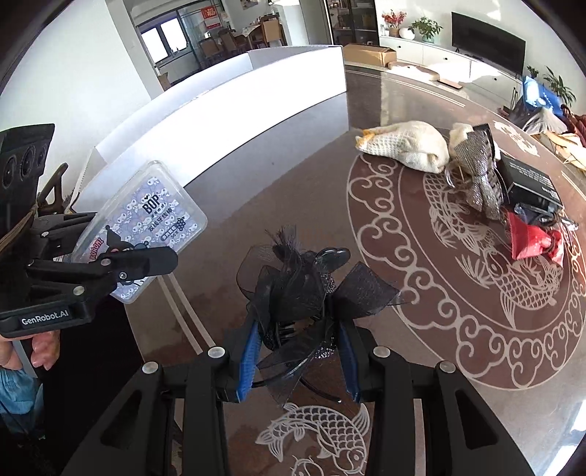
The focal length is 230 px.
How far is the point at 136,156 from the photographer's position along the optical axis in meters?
0.204

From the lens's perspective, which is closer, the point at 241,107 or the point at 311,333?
the point at 311,333

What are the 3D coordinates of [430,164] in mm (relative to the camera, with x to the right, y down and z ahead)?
(137, -89, 191)

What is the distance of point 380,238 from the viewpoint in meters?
0.177

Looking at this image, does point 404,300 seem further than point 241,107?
No

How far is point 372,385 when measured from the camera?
0.206 ft

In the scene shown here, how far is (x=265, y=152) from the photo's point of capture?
10.65 inches

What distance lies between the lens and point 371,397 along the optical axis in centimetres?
6.2

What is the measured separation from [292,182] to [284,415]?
8.32 inches

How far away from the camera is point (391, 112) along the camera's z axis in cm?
28.2

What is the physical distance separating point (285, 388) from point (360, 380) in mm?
57

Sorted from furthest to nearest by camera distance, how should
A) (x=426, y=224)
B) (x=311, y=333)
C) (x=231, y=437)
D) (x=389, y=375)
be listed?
1. (x=426, y=224)
2. (x=231, y=437)
3. (x=311, y=333)
4. (x=389, y=375)

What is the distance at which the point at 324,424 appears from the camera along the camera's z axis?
0.115m

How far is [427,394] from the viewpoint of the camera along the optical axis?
0.061 m

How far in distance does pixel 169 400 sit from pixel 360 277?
9.6 centimetres

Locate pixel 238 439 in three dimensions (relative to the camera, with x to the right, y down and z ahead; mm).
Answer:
(-41, 134, 115)

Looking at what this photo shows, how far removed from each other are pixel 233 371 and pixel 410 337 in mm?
121

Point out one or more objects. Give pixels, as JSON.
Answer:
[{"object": "black mesh hair bow", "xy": [297, 293]}]
